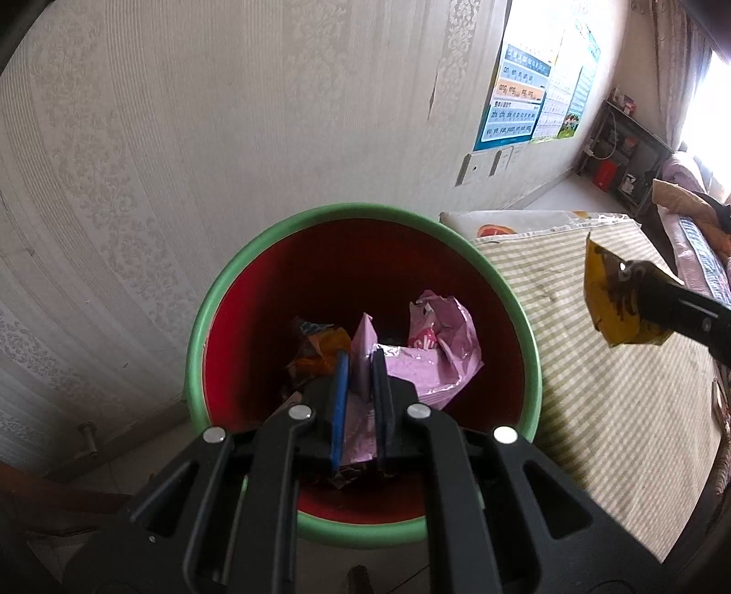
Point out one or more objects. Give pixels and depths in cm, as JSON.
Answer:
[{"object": "pink wrapper", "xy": [439, 357], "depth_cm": 15.3}, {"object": "red bin", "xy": [256, 320], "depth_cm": 23.7}]

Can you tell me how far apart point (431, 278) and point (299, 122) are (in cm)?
23.0

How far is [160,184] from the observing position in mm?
221

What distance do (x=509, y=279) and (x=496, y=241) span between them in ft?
0.170

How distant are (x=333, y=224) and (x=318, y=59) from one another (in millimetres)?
199

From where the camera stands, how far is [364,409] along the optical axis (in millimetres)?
110

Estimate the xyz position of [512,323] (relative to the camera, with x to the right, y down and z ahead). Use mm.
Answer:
(112, 28, 189)

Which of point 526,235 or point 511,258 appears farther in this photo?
point 526,235

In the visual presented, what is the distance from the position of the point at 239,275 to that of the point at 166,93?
0.191 metres

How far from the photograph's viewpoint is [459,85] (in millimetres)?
384

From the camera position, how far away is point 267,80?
0.219 metres

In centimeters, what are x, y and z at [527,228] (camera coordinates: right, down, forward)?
(20.4, -7.2, 30.2)

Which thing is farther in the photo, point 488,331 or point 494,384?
point 488,331

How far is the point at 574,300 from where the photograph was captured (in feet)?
0.772

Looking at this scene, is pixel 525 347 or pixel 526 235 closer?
pixel 525 347

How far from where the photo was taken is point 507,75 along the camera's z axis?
1.416 ft

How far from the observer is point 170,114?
180 mm

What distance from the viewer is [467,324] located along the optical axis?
17.1 cm
